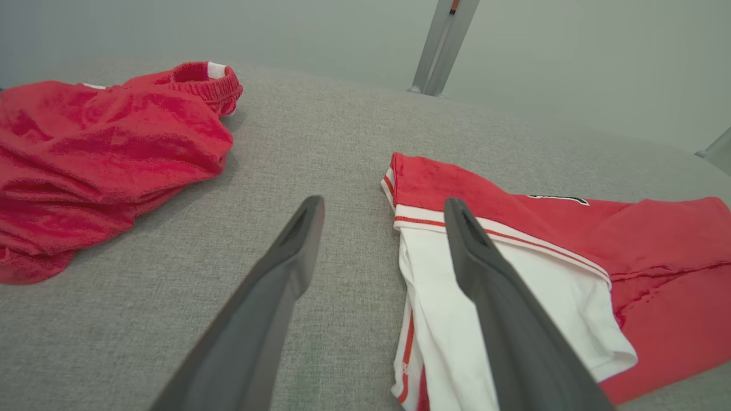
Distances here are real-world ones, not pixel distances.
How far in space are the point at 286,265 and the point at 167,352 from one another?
13.1 centimetres

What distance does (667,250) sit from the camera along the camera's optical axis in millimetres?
252

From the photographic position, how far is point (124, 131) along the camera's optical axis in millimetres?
179

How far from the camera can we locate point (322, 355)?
0.563ft

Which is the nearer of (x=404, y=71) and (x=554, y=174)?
(x=554, y=174)

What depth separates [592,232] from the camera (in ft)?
0.802

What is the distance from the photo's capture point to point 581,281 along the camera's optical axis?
0.201 meters

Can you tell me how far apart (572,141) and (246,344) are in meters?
0.482

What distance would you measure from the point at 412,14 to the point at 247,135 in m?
0.513

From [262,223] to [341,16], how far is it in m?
0.560

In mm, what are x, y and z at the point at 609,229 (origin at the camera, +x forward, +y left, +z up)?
(247, -208, -21)

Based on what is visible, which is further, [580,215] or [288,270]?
[580,215]

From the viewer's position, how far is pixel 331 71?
2.247 ft

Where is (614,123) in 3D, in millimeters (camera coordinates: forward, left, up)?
(804, -708, 234)

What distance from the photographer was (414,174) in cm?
23.5

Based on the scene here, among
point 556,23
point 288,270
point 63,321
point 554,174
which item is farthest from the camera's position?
point 556,23

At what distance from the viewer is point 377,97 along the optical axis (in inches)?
14.82

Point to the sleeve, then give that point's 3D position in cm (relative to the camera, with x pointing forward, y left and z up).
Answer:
(567,299), at (19.3, -13.2, -6.2)
